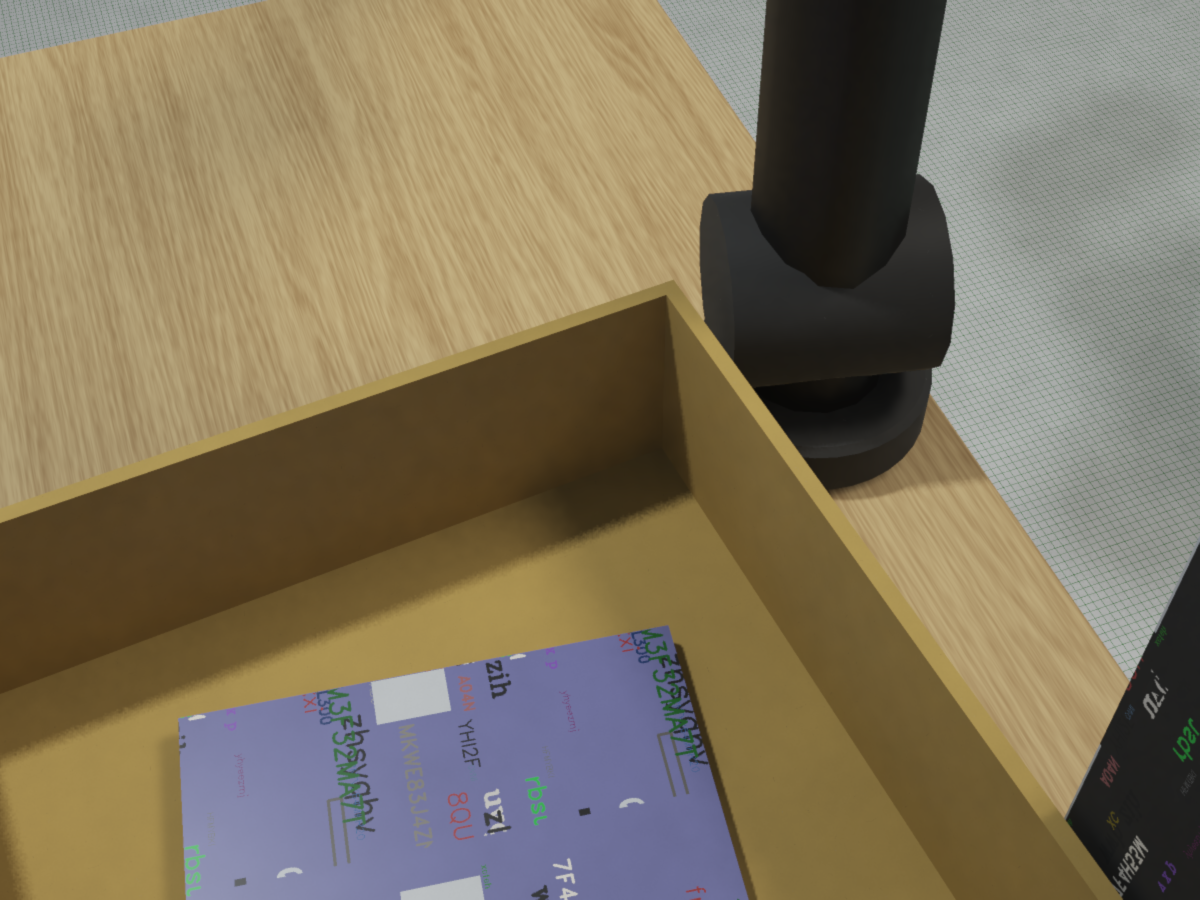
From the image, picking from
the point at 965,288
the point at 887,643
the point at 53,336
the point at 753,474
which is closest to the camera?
the point at 887,643

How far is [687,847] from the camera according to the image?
2.207ft

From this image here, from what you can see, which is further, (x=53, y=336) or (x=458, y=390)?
(x=53, y=336)

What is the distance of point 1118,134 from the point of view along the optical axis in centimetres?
196.0

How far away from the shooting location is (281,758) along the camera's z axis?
70.3 centimetres

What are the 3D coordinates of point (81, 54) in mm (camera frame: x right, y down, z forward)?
(-369, -281, 1085)

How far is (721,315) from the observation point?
0.78 meters

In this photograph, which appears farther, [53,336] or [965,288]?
[965,288]

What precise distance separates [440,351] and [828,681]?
0.31m

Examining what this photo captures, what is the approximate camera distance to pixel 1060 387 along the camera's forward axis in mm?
1681

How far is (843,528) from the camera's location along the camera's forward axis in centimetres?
65.7

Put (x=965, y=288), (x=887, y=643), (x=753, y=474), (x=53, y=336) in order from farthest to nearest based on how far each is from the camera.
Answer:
(x=965, y=288) > (x=53, y=336) > (x=753, y=474) > (x=887, y=643)

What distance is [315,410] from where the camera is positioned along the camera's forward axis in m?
0.70

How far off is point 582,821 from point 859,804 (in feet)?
0.42

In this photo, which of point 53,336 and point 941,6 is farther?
point 53,336

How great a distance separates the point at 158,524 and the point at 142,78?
47.7cm

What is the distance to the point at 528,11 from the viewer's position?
1.11m

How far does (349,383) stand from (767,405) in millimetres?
242

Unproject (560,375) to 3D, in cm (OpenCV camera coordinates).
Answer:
(-2.0, -3.7, 75.8)

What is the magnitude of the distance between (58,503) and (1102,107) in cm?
166.7

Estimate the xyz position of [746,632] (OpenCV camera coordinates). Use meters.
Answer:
(0.073, 0.091, 0.762)

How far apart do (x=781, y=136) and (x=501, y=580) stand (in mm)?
264

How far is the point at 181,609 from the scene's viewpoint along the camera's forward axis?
75.9 centimetres
